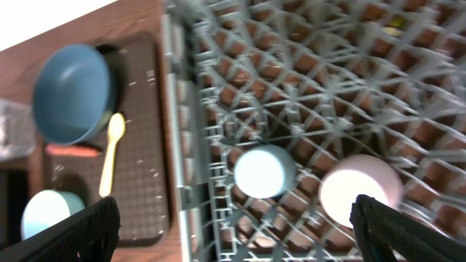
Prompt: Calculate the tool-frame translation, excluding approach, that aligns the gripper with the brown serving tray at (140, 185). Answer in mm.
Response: 171 to the left / 206 down

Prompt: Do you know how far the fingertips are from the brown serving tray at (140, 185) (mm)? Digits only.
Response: 391

